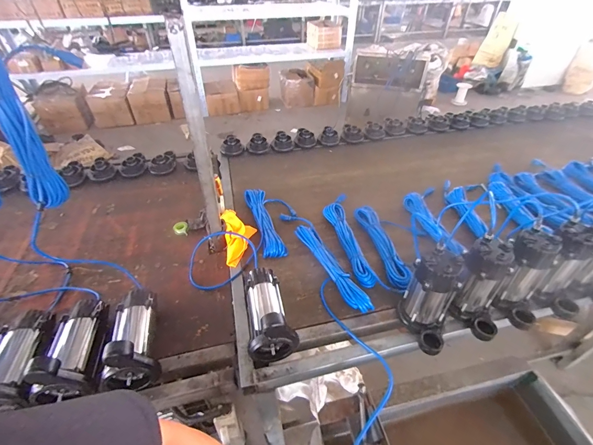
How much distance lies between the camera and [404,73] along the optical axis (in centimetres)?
238.6

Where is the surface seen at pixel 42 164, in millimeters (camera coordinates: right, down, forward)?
(-571, -130, 674)

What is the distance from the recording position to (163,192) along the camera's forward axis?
1.23 m

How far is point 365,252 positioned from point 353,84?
1937mm

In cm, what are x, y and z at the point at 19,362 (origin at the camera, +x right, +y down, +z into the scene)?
(-63.5, 32.1, 68.7)

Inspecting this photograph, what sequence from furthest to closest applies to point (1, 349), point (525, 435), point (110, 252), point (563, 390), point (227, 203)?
point (563, 390), point (227, 203), point (110, 252), point (525, 435), point (1, 349)

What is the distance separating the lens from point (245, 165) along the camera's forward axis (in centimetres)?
142.2

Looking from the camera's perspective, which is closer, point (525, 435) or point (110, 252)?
point (525, 435)

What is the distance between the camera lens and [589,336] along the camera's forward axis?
131.5cm

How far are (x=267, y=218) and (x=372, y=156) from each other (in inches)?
27.17

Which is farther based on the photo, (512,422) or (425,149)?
(425,149)

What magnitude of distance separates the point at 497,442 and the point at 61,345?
1146mm

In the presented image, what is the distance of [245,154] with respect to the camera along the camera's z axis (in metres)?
1.51

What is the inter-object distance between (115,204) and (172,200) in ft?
0.74

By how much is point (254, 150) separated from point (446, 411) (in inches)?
50.39

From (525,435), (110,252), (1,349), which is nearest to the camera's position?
(1,349)

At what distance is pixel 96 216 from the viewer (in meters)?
1.16

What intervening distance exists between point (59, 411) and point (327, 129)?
1474mm

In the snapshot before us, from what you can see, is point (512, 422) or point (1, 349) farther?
point (512, 422)

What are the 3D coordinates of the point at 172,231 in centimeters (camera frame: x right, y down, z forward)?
(-44.2, 3.1, 106.9)

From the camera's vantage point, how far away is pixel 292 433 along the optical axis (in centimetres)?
124.3

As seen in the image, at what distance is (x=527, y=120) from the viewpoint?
5.530 ft

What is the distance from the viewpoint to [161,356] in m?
0.77
